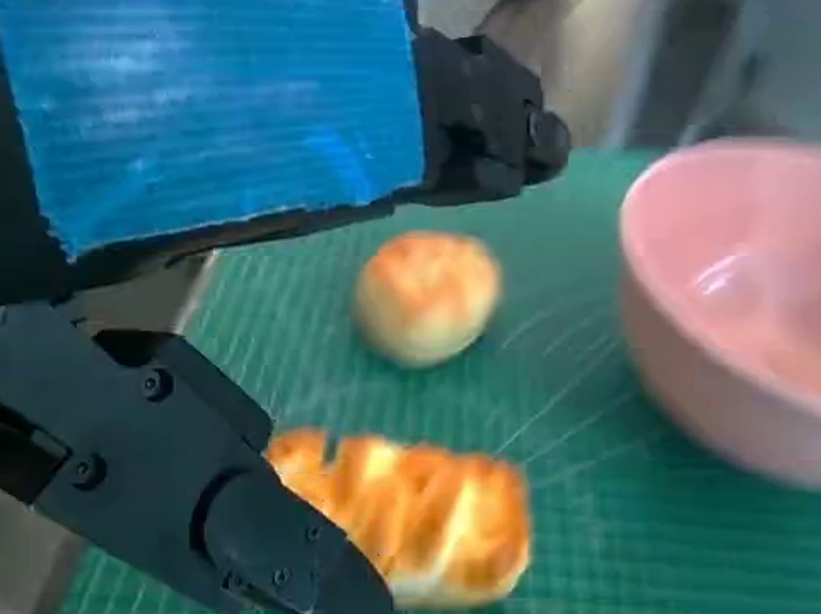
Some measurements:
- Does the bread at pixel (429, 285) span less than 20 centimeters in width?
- Yep
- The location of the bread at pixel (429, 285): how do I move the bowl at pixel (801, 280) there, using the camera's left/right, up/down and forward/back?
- Left by 20.7 centimeters, down by 0.5 centimeters and back by 4.2 centimeters
